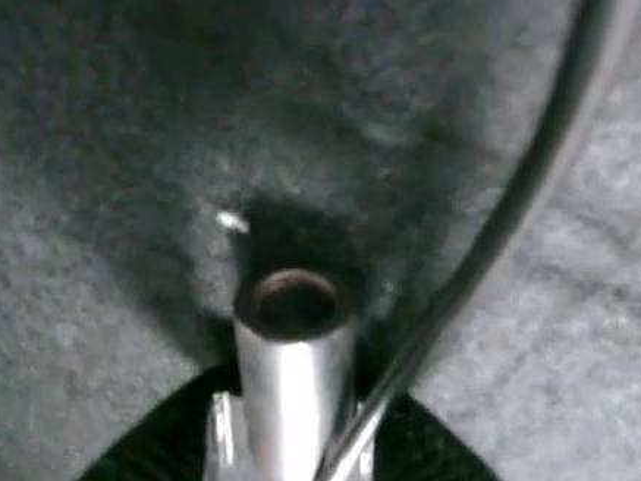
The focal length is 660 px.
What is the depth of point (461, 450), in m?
0.10
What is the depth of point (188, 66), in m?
0.10
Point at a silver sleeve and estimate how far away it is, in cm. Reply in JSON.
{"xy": [288, 355], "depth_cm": 10.2}
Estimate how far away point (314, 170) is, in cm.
11.0
